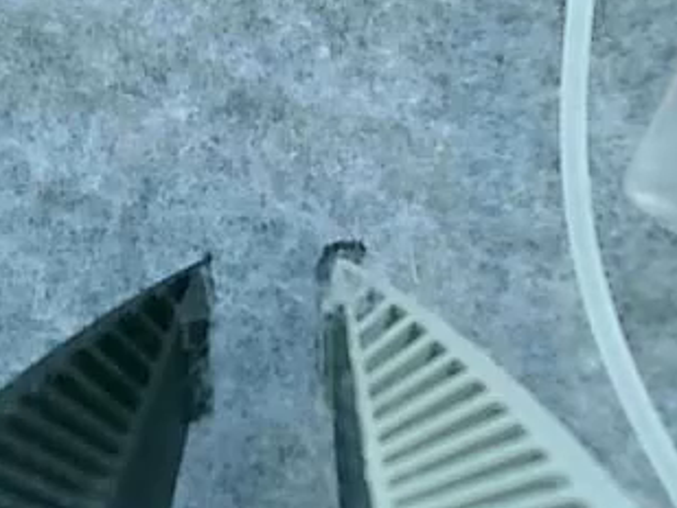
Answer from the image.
depth to the spot at (445,241)	13 centimetres
depth to the spot at (123,185)	14 centimetres
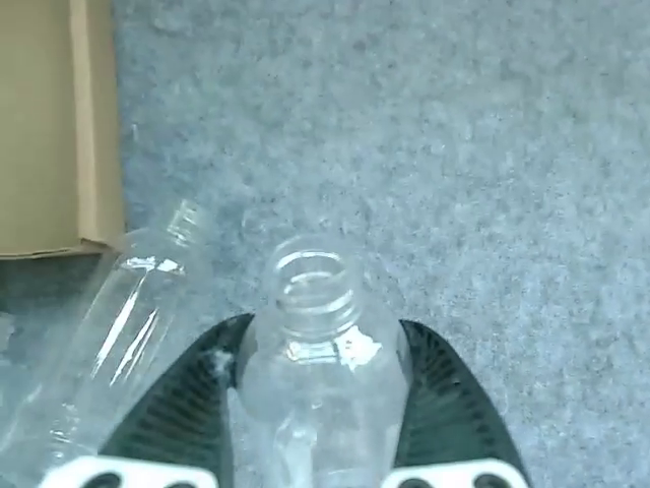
depth to the brown cardboard box @ (61,123)	20 centimetres
depth to the spot at (426,80)	23 centimetres
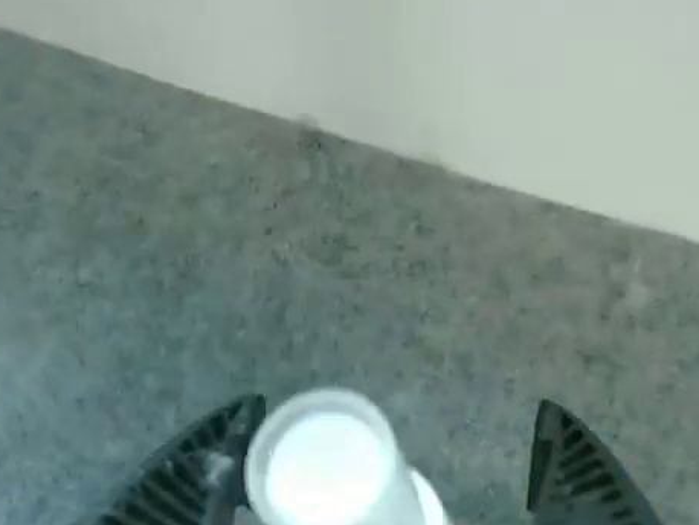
depth to the spot at (666,443)	23 centimetres
depth to the spot at (446,360)	25 centimetres
